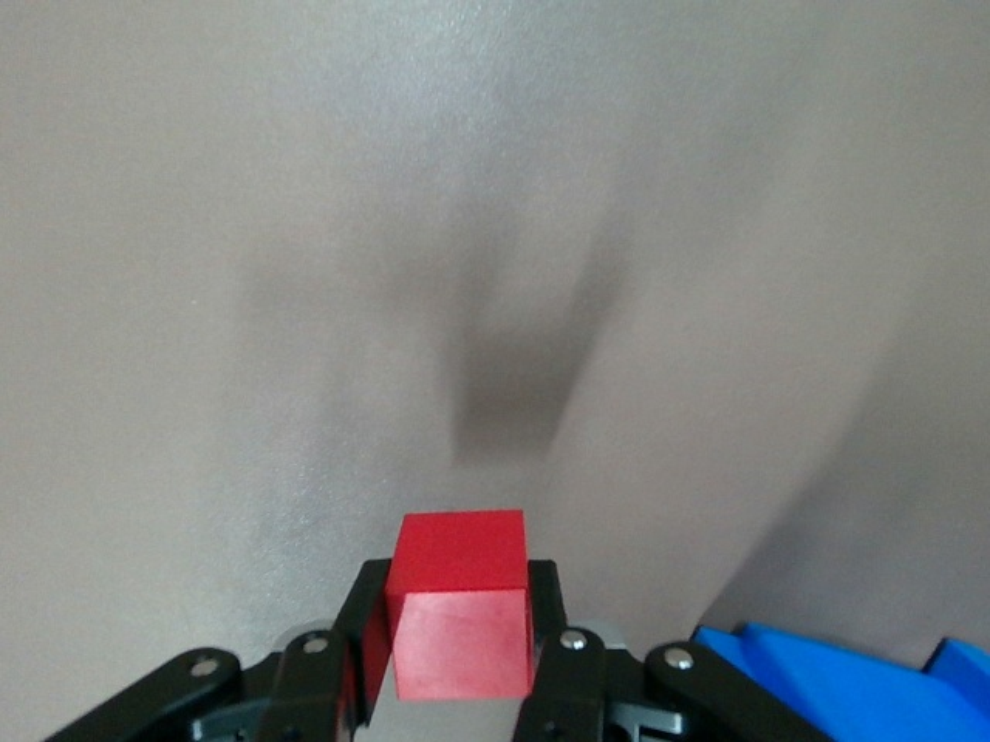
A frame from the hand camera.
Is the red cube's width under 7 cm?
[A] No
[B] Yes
B
